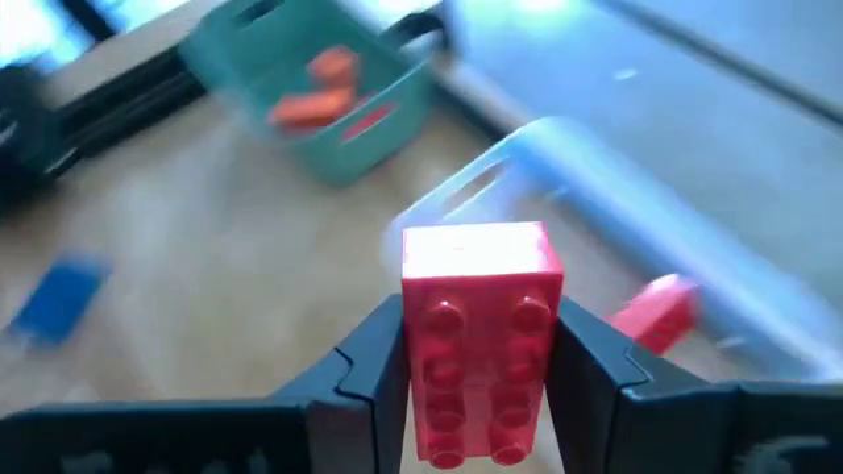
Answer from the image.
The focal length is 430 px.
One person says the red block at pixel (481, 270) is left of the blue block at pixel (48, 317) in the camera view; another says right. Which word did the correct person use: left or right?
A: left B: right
B
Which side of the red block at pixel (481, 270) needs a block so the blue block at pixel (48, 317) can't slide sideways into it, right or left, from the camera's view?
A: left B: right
A
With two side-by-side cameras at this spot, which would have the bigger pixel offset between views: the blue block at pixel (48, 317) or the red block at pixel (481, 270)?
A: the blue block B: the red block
B
